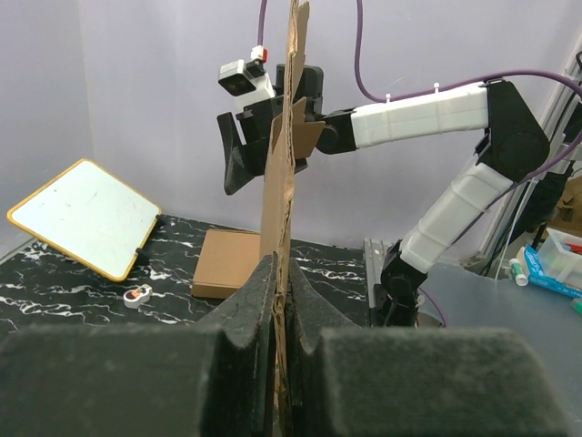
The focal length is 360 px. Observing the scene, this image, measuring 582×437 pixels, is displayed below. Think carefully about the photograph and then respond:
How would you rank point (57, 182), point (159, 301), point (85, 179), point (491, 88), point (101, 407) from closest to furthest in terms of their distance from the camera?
point (101, 407) → point (491, 88) → point (159, 301) → point (57, 182) → point (85, 179)

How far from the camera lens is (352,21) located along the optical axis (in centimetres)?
70.1

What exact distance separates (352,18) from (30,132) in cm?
69.7

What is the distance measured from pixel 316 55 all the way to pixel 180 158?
412 mm

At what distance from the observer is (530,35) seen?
0.672 m

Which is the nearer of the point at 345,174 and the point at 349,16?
the point at 349,16

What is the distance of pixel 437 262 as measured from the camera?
880 mm

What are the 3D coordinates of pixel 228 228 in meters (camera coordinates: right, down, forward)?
(-0.143, 0.020, 0.917)

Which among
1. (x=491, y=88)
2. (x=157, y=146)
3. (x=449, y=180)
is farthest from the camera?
(x=157, y=146)

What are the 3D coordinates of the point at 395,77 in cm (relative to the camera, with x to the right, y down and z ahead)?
(23.1, -29.8, 73.9)

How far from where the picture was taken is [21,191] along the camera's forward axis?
0.737 meters

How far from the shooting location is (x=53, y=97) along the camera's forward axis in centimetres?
77.1

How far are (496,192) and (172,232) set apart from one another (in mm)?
667

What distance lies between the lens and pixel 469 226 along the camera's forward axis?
0.528 metres

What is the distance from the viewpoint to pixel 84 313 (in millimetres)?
591

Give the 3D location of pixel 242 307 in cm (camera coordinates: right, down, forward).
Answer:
(-1.1, 2.2, 9.1)

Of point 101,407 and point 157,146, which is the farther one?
point 157,146

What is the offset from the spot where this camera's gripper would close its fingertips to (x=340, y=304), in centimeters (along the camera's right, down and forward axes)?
(11.2, 14.4, 54.8)

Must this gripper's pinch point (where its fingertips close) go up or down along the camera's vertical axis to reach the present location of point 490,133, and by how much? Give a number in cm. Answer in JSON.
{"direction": "up", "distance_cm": 13.1}

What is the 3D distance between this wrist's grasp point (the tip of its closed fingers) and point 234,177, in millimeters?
345

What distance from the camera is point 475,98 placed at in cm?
45.0

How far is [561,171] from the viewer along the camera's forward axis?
0.743m

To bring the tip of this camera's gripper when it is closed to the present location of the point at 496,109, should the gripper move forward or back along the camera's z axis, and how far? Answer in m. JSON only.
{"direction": "forward", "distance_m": 0.289}

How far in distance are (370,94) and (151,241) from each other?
1.900 ft

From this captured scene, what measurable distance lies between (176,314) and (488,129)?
0.556 m

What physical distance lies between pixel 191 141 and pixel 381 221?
20.20 inches

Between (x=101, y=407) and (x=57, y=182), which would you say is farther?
(x=57, y=182)
